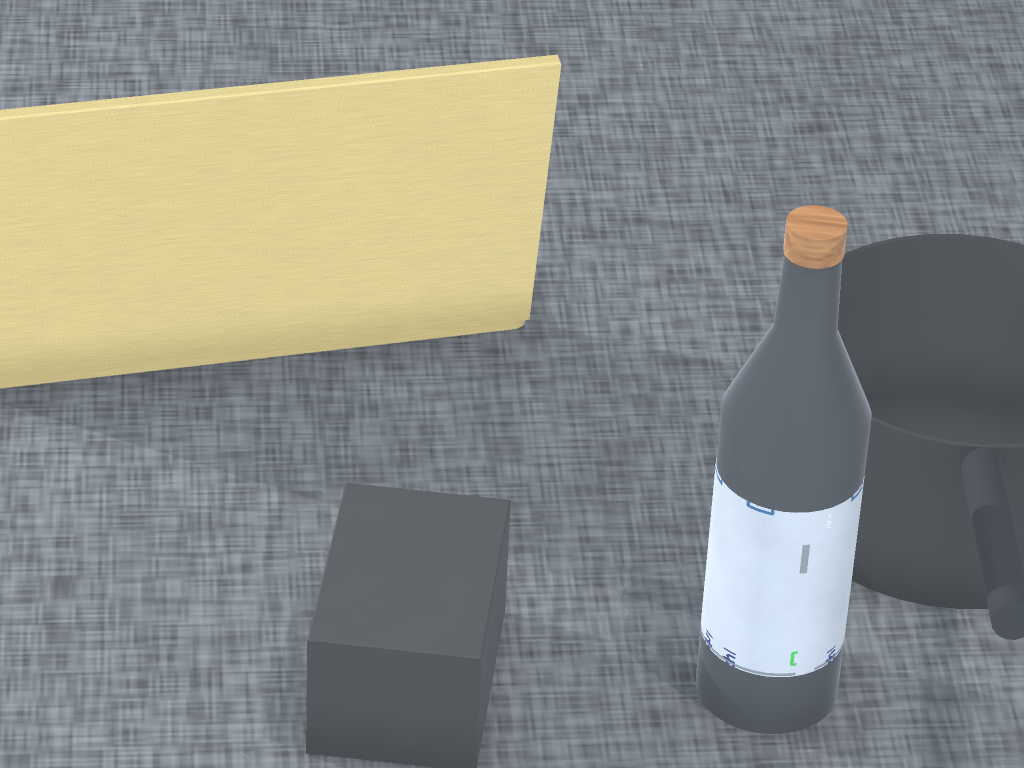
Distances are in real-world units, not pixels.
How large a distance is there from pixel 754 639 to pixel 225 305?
41.8 cm

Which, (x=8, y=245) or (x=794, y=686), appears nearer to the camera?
(x=794, y=686)

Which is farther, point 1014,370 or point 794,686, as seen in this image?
point 1014,370

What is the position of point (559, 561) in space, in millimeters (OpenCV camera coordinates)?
(26, 99, 2091)

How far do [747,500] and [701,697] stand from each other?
14.9 cm

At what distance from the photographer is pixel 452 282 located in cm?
221.9

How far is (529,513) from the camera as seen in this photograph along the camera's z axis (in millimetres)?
2124

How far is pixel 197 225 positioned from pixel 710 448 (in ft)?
1.059

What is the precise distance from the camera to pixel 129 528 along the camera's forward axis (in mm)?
2098

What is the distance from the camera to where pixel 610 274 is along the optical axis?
2.314 metres

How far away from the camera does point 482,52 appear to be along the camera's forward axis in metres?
2.513

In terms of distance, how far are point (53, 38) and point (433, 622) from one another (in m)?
0.730

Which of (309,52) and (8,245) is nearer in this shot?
(8,245)

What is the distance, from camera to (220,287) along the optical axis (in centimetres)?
217.5

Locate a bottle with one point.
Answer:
(786, 502)

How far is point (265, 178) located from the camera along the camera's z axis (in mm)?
2119

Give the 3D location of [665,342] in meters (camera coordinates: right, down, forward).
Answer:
(0.092, -0.025, 2.260)

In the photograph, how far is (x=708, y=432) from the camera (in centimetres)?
219.0
